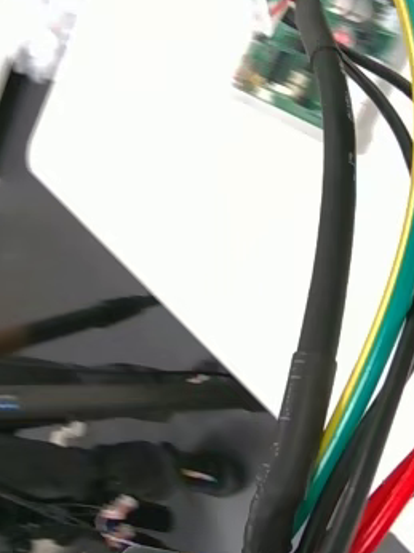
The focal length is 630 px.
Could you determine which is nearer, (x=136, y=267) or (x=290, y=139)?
(x=290, y=139)

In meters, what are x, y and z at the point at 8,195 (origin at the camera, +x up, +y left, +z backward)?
(0.330, 0.809, -2.616)

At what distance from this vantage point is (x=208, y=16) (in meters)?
0.847

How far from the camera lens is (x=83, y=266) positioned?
2.136m

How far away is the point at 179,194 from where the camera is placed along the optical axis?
0.831m

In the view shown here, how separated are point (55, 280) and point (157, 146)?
146.5 centimetres

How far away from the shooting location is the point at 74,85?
1.079 m

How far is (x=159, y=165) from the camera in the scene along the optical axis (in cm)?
87.1

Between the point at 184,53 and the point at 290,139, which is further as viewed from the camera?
the point at 184,53

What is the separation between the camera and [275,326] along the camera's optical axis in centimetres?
67.9

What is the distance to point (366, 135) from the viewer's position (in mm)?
489

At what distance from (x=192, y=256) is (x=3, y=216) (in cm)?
201.1

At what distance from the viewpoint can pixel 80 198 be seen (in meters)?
0.997

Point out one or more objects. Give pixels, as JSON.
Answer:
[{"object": "wire harness", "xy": [334, 264]}]

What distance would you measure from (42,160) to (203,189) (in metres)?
0.428

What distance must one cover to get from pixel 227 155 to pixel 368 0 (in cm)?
30.8

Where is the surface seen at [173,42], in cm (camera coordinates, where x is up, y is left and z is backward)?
(33.1, 4.7, -89.5)
